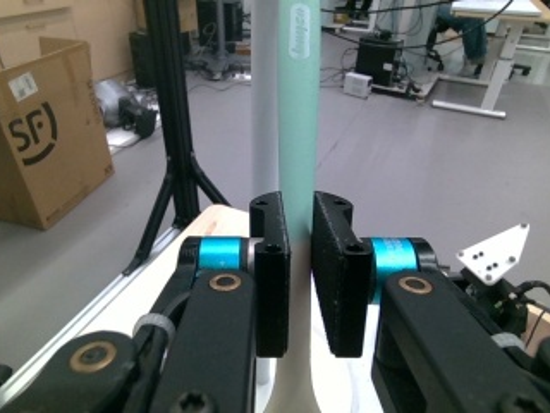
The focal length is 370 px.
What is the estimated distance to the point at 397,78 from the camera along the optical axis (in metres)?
3.019

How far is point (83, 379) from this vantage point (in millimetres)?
50

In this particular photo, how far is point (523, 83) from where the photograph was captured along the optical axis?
11.081 feet

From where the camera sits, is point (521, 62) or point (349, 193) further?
point (521, 62)

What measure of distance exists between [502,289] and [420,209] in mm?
1436

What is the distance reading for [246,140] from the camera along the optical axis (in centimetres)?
230.4

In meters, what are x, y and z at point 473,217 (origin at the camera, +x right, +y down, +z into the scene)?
(0.893, 0.051, 1.709)

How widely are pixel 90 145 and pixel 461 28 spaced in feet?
10.802

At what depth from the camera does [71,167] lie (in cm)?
163.6

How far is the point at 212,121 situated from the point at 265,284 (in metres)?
2.545

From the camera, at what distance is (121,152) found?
214.4 centimetres

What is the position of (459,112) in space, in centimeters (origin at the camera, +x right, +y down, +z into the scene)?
(133.9, -68.1, 274.7)

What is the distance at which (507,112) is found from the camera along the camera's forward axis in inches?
109.96

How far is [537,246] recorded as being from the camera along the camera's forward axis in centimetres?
156.3

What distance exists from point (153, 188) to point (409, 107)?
6.511 ft

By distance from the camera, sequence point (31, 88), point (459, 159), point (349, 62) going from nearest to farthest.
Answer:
point (31, 88), point (459, 159), point (349, 62)

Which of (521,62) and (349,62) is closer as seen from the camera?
(349,62)
